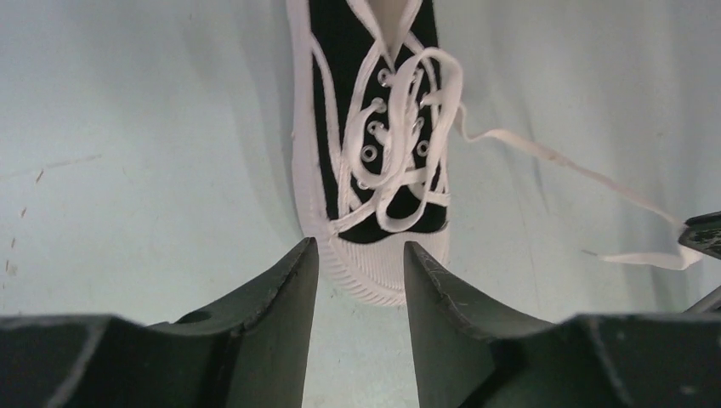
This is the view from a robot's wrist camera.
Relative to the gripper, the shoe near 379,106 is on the right.
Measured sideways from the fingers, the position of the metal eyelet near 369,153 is 0.6 cm right.
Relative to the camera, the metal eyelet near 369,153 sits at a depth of 20.2 cm.
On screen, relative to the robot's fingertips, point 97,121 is higher.
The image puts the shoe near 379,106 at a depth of 18.2 cm.
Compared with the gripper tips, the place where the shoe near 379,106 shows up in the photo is higher.
